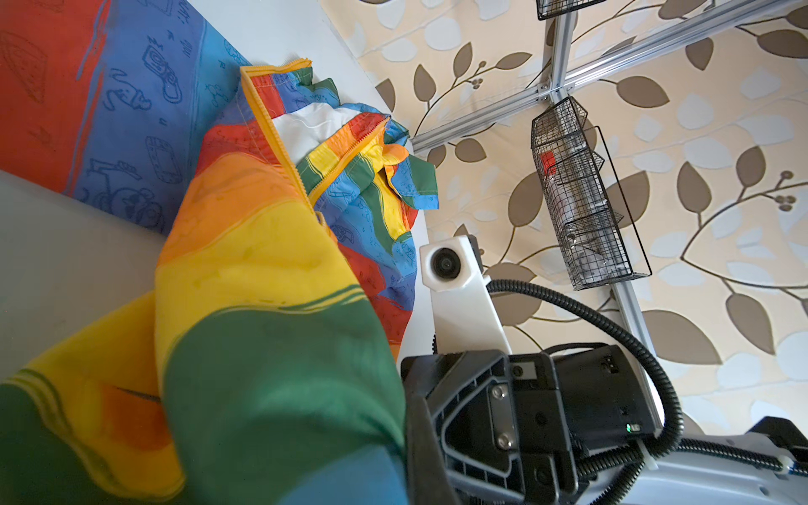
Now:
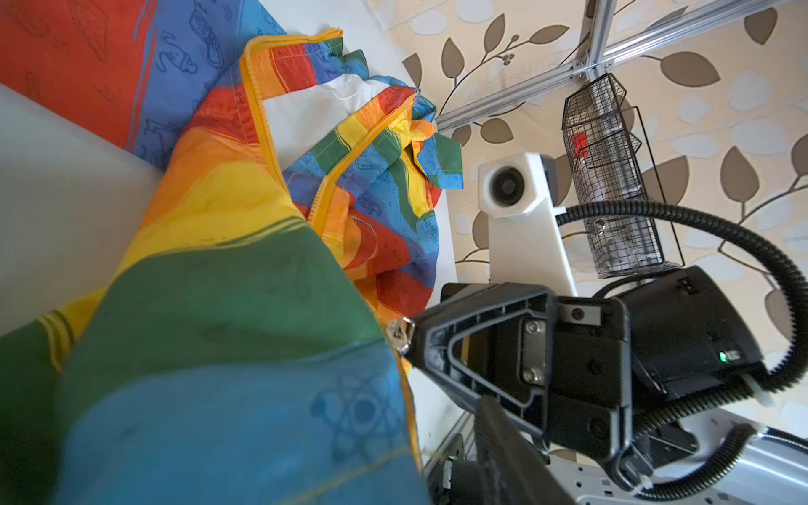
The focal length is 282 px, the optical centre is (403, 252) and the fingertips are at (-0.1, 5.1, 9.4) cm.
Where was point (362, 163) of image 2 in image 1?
[335, 190]
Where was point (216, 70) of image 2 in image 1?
[174, 105]
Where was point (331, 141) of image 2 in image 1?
[303, 170]
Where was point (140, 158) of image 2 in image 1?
[82, 202]
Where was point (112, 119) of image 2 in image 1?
[48, 162]
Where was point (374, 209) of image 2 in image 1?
[347, 236]
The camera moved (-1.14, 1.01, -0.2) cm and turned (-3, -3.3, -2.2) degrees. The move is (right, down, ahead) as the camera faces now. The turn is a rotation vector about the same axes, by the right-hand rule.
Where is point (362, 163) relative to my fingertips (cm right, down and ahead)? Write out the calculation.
Same point in image 1: (335, 190)
Lens distortion: small, but non-square pixels can throw off triangulation
Depth by eye ≈ 29.4 cm
Right of the camera ≈ -4.2 cm
Down from the camera ≈ -8.7 cm
From the fingertips = (right, down, depth) - fingertips = (-4.2, -8.7, 29.4) - (-0.1, 5.1, 9.4) = (-4.1, -13.8, 20.0) cm
Would the fingertips close on that exact spot? no
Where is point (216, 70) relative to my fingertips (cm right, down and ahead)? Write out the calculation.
Same point in image 1: (174, 105)
Lens distortion: small, but non-square pixels can throw off triangulation
Depth by eye ≈ 20.5 cm
Right of the camera ≈ -13.6 cm
Down from the camera ≈ -12.4 cm
From the fingertips = (right, down, depth) - fingertips = (-13.6, -12.4, 20.5) - (-0.1, 5.1, 9.4) = (-13.5, -17.5, 11.1) cm
Would the fingertips close on that exact spot? no
